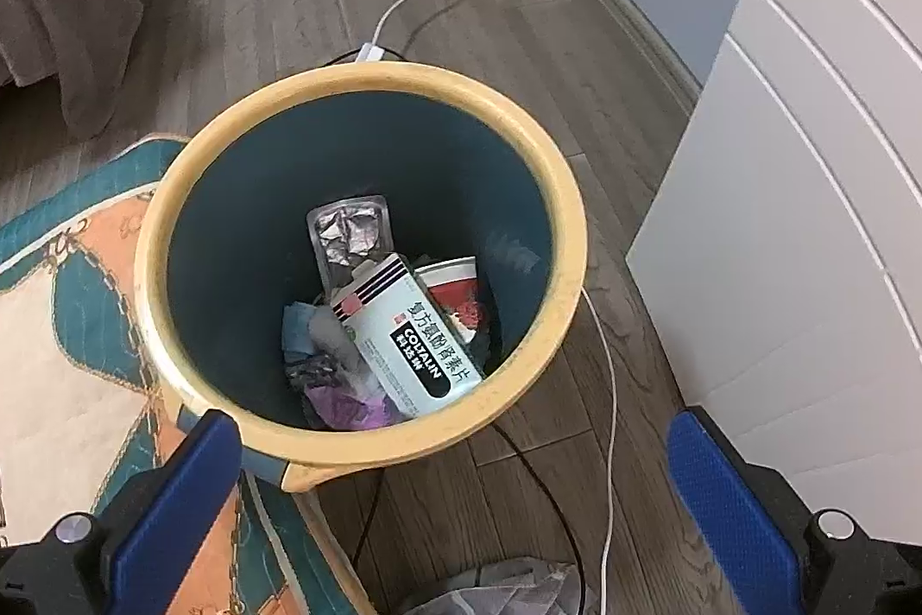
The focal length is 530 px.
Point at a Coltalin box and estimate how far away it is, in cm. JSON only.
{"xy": [414, 345], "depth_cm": 41.2}
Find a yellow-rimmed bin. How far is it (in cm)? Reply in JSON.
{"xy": [574, 225], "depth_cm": 28.0}
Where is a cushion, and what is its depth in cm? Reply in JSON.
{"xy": [30, 328], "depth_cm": 30.7}
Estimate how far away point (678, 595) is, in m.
0.405
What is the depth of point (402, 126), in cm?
36.9
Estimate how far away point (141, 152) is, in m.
0.363
